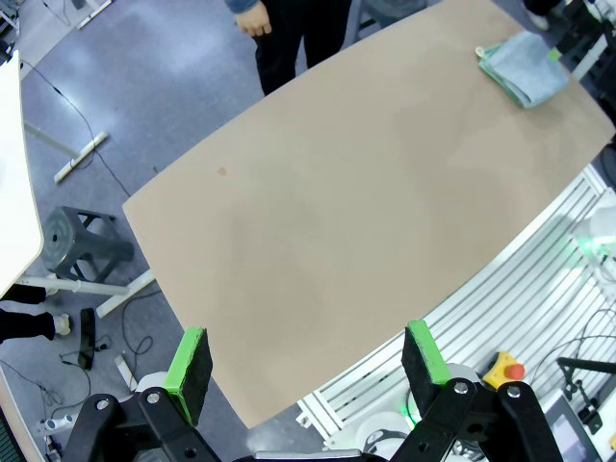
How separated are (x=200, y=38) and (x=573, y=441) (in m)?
2.687

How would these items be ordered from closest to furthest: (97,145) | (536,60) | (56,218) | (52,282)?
(536,60) → (52,282) → (56,218) → (97,145)

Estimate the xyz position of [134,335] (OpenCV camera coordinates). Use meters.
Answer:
(-0.907, 0.512, 1.642)

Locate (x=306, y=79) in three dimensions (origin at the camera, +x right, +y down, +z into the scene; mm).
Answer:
(0, -380, 780)

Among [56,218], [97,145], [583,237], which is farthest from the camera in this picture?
[97,145]

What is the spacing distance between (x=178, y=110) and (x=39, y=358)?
183.0 cm

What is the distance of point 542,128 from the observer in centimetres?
68.2

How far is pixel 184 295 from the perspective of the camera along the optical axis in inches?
28.10

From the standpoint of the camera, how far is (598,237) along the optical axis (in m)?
0.697

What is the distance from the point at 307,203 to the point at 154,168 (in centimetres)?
142.8

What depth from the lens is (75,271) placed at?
1662mm

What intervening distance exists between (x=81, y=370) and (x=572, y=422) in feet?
7.431

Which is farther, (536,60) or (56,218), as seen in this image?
(56,218)

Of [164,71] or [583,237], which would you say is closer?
[583,237]

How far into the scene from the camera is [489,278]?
770 mm

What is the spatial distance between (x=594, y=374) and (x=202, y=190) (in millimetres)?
1134

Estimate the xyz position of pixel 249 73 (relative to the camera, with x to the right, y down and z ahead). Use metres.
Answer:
(-0.328, -0.952, 1.855)

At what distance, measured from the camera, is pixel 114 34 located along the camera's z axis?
215.0 centimetres

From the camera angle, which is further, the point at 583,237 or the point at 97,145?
the point at 97,145

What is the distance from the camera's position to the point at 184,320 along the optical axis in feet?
2.306

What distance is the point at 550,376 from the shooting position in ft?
2.280

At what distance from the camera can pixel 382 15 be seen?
134.7cm

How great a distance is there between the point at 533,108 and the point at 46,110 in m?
3.064
